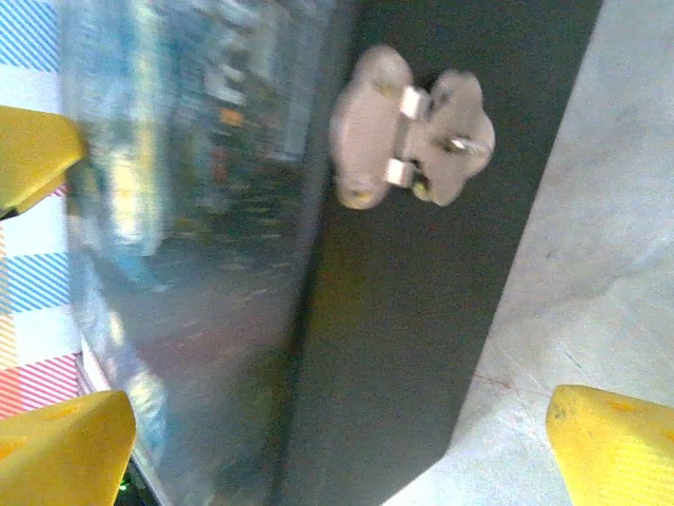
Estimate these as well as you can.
- Guess how far the pale metal clasp located at (411, 142) is from the lens.
- about 73 mm
- What is the distance between the surface at (64, 426) and the pale metal clasp located at (411, 142), measured point to point?
- about 80 mm
- Work out whether the surface at (64, 426) or the surface at (198, 386) is the more distant one.
- the surface at (198, 386)
- Which is farther away in this picture, the surface at (164, 452) or the surface at (189, 70)?
- the surface at (164, 452)
- Estimate the camera's range to the surface at (512, 34).
- about 84 mm
- I want to know how far the surface at (513, 365) is from the camera.
- about 131 mm
- From the camera, how far is the surface at (623, 27)?
- about 101 mm
- Tell me the distance between the surface at (512, 34) and the surface at (623, 27).
- about 41 mm
